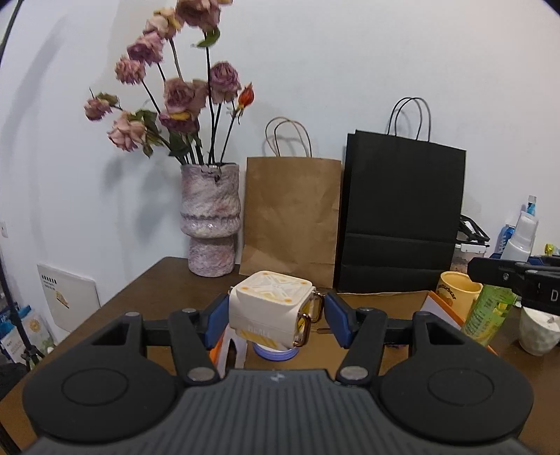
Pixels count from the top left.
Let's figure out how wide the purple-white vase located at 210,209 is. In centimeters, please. 12.3 centimeters
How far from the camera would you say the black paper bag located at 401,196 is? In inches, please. 18.0 inches
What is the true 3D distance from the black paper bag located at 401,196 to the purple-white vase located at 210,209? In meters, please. 0.368 meters
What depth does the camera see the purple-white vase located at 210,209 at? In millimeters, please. 491 millimeters
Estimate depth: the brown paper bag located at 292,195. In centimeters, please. 52.7 centimeters
